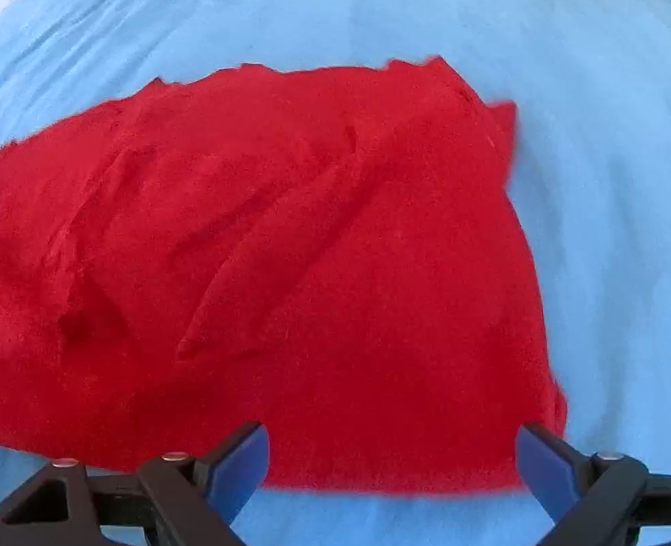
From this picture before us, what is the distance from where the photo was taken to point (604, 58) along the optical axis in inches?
11.83

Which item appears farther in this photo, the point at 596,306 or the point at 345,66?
the point at 345,66

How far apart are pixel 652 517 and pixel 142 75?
17.48 inches

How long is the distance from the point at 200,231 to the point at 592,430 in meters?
0.188

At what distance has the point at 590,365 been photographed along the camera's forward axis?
171mm

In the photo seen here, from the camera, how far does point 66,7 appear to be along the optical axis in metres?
0.612

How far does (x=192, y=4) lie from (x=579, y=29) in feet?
1.279

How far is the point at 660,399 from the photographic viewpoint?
158 millimetres

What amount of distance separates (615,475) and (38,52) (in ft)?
2.260

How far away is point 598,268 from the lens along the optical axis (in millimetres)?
198

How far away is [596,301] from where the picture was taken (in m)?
0.188

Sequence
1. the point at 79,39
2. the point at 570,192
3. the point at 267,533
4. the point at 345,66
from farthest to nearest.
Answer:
the point at 79,39, the point at 345,66, the point at 570,192, the point at 267,533

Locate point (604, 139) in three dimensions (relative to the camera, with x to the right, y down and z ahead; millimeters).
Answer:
(148, -79, 248)

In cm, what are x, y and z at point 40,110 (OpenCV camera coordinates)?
(-28.0, -15.8, 40.2)

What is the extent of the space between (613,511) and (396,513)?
0.107 m

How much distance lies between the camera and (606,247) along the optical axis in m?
0.204

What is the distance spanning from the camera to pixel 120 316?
0.218 metres

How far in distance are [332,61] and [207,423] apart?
262 mm

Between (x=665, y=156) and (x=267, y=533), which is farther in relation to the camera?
(x=665, y=156)

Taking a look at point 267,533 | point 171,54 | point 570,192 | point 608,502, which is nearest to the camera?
point 608,502

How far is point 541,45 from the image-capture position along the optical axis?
319mm

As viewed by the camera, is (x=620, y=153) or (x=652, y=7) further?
(x=652, y=7)

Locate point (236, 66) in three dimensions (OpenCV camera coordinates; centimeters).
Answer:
(-7.6, -15.5, 35.2)
